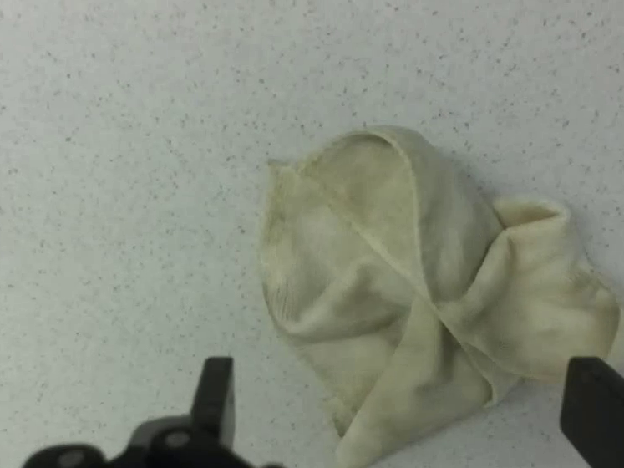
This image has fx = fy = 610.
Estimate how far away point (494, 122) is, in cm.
30.5
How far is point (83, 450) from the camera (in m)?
0.112
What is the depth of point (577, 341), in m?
0.301
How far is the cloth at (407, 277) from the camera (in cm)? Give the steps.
True size: about 15.2 cm
Opposite edges: (279, 331), (568, 212)
Size in the image = sqrt((568 - 279)^2 + (331 - 212)^2) = 313 px
Distance = focal length * true size / size in the image = 610 * 15.2 / 313 = 29.6 cm
